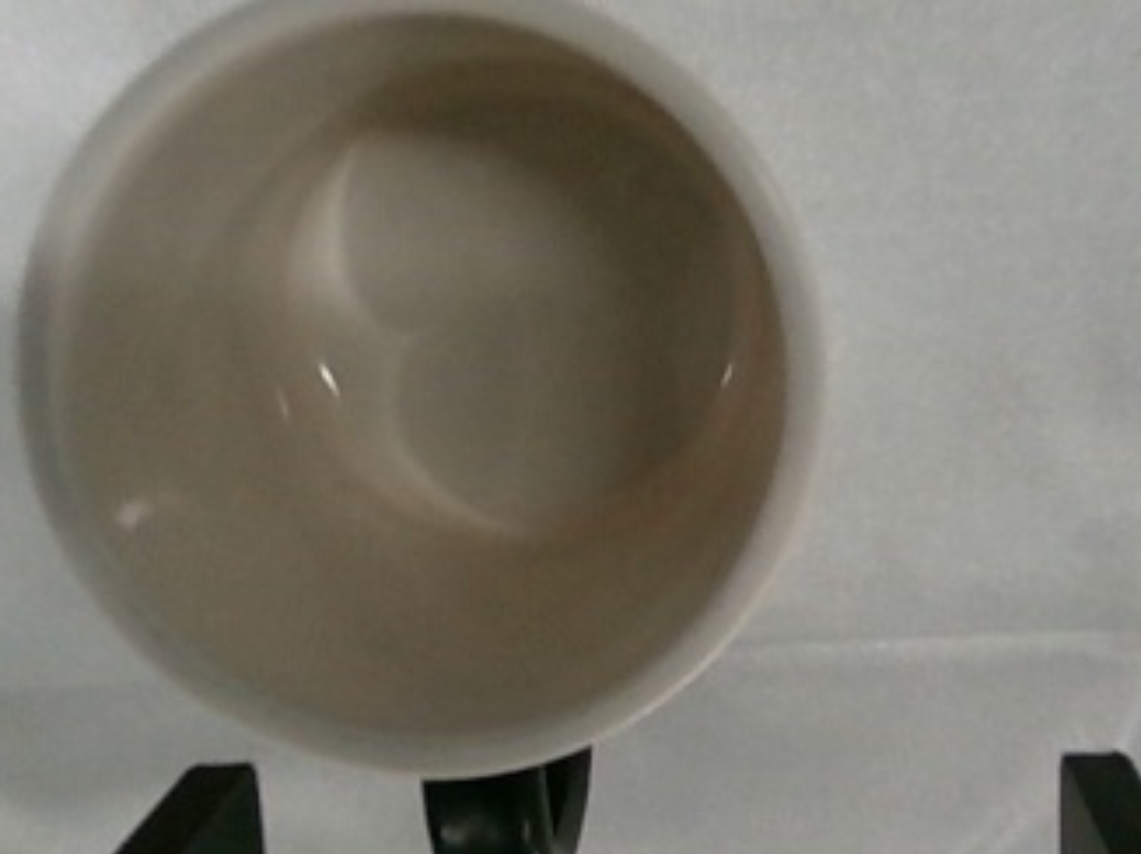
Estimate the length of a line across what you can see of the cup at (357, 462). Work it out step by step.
Actual size ~ 12.2 cm
Edges: (188, 688), (664, 56)
Apparent size = sqrt((664 - 188)**2 + (688 - 56)**2) = 791 px
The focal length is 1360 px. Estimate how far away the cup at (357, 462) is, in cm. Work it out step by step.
Distance from the camera = focal length * actual size / apparent size = 1360 * 12.2 / 791 = 21.0 cm
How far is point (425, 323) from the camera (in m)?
0.226
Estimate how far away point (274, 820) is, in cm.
24.4
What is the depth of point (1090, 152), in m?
0.235
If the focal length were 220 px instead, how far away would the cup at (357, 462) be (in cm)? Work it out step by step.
Distance from the camera = focal length * actual size / apparent size = 220 * 12.2 / 791 = 3.4 cm
